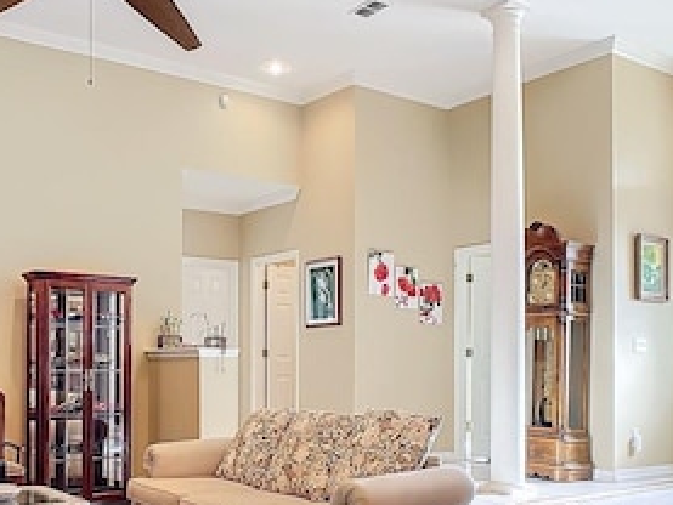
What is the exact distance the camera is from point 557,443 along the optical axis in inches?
263

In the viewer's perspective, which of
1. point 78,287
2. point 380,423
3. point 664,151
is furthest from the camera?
point 664,151

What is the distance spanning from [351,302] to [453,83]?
2189mm

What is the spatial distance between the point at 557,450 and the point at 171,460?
338 cm

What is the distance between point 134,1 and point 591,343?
4607 millimetres

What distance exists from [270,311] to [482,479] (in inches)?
115

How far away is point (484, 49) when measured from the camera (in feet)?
23.5

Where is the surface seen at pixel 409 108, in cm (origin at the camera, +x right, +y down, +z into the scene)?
(64, -128, 804)

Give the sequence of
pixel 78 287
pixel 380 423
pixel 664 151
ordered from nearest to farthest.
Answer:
pixel 380 423 → pixel 78 287 → pixel 664 151

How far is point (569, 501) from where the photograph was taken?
5506 mm

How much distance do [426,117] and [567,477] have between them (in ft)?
11.7

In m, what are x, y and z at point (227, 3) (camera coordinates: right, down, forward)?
(-0.78, -1.69, 6.06)

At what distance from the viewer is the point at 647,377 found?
22.7ft

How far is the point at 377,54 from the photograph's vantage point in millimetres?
7164

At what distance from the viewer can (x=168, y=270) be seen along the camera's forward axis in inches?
272

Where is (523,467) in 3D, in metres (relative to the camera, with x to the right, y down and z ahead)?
(1.33, 1.54, 5.90)

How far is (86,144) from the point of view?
21.5ft

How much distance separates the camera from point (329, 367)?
7.48 m

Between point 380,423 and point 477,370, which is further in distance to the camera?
point 477,370

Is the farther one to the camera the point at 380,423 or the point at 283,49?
the point at 283,49

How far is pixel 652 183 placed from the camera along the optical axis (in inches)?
283

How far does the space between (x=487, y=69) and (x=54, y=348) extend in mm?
4335

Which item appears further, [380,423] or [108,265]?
[108,265]
